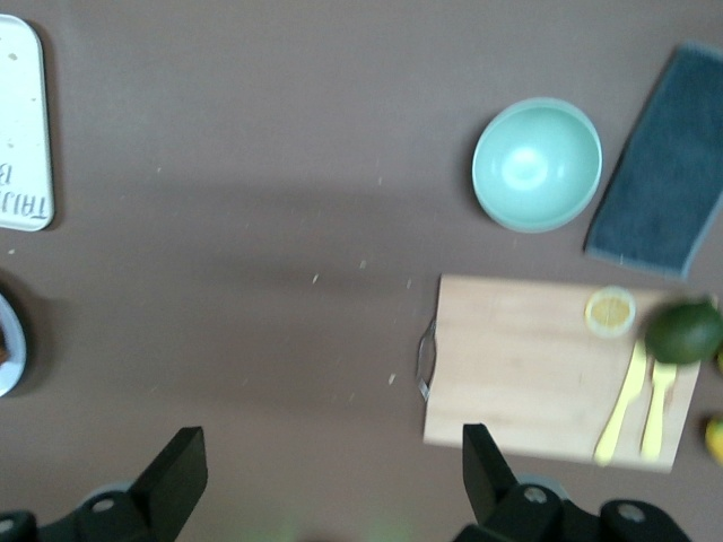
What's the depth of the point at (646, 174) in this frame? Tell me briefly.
Estimated at 49.4 cm.

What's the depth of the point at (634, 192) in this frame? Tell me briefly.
Estimated at 50.0 cm.

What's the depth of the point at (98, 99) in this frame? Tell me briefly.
Estimated at 55.1 cm.

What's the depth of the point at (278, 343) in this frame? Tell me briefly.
Estimated at 60.7 cm.

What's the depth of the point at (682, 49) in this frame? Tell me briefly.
Estimated at 45.9 cm.

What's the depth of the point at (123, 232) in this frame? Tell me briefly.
Estimated at 59.2 cm.

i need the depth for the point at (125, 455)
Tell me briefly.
Close to 68.9 cm.

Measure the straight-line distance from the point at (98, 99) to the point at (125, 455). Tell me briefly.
Roughly 53.1 cm in a straight line.

